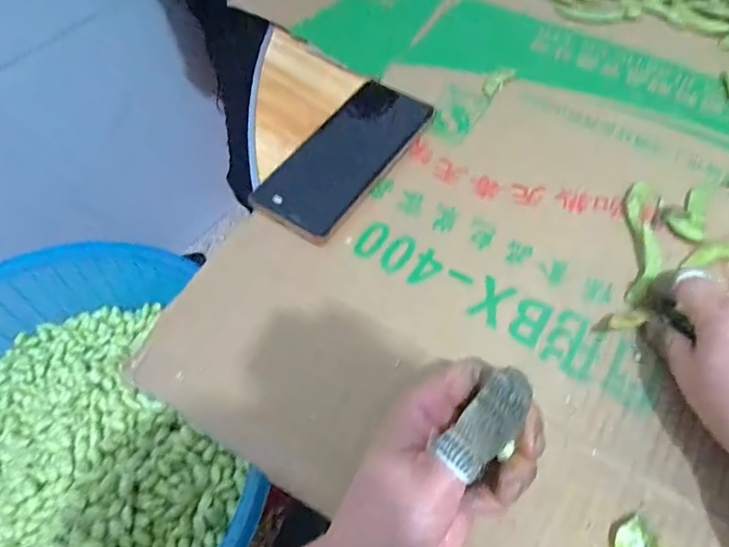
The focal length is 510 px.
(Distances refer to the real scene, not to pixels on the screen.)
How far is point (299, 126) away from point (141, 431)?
0.302 m

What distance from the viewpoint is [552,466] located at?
292mm

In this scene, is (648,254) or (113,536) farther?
(113,536)

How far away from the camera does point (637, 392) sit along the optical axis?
0.313 meters

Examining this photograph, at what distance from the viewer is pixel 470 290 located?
357 millimetres

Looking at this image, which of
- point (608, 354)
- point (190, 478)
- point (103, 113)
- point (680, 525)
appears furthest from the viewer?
point (103, 113)

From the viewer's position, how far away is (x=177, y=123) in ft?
3.912

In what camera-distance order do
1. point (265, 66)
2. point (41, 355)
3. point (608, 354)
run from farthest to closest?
point (41, 355) → point (265, 66) → point (608, 354)

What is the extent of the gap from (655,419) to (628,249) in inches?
4.89

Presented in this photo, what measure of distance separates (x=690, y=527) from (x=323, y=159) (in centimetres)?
34.7

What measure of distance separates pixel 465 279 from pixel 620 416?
0.435 feet

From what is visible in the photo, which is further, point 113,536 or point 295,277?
point 113,536

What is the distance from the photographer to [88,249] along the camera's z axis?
0.568m

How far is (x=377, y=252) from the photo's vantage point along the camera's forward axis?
0.377m

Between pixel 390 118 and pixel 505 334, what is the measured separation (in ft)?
0.683

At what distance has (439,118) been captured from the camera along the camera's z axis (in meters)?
0.440

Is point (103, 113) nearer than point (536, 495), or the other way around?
point (536, 495)

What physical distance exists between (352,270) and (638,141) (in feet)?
0.879

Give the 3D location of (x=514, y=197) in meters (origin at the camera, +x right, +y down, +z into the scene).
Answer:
(0.119, -0.060, 0.394)

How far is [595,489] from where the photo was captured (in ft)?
0.932

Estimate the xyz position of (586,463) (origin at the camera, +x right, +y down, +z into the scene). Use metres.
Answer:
(0.131, 0.112, 0.292)

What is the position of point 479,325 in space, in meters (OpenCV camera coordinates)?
(0.079, 0.035, 0.344)

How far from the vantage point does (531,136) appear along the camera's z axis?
1.401 feet
